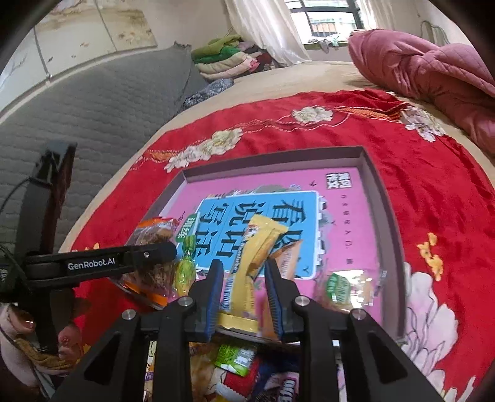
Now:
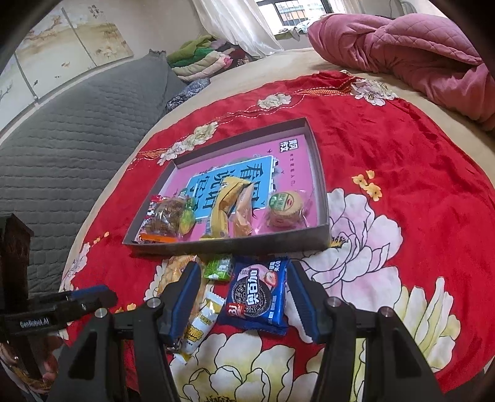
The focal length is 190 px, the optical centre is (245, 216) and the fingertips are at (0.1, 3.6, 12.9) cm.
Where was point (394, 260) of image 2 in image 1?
[444, 362]
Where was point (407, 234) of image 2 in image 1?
[463, 331]
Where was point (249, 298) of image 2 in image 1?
out of view
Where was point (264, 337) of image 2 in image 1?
out of view
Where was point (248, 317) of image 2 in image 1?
out of view
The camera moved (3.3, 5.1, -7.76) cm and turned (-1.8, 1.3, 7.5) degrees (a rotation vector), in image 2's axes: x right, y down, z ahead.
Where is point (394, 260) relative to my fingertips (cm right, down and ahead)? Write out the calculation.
In image 1: (444, 362)
Lens distortion: too large to triangulate
Estimated depth ≈ 12.7 cm
Right of the camera ≈ 13.2 cm
Down from the camera ≈ 3.9 cm
Offset = (right, down, depth) − fingertips = (13.2, 3.9, 12.7) − (0.1, 3.6, 12.9) = (13.1, 0.3, -0.2) cm
Would closing now pinch that exact spot? no
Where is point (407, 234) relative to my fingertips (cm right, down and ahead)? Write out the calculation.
In image 1: (463, 331)
Lens distortion: too large to triangulate
Estimated depth ≈ 13.3 cm
Right of the camera ≈ 15.6 cm
Down from the camera ≈ 1.7 cm
Offset = (right, down, depth) − fingertips = (15.6, 1.7, 13.3) − (0.1, 3.6, 12.9) = (15.5, -1.9, 0.4) cm
Would closing now pinch that exact spot? no
